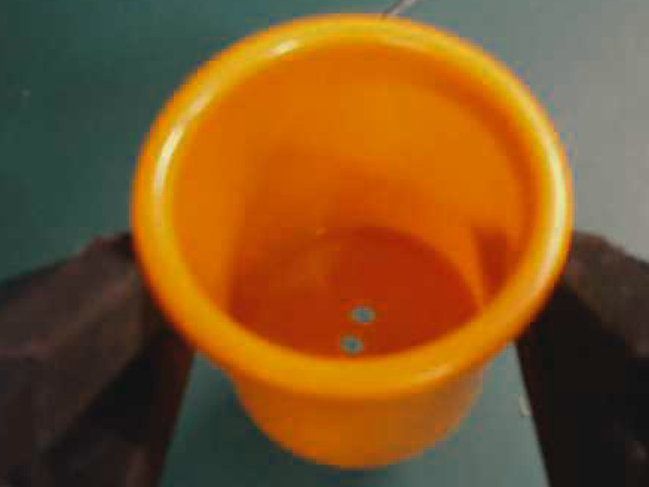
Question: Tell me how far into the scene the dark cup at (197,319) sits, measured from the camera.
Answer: The camera can't see the dark cup from here.

Question: What's the distance from my viewpoint to the spot at (9,238)?
Answer: Roughly 213 millimeters

Question: Which of the two, the spot at (517,376) or the cup at (352,220), is further from the camera?
Answer: The spot at (517,376)

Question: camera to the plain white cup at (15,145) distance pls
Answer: I don't see the plain white cup anywhere in the frame.

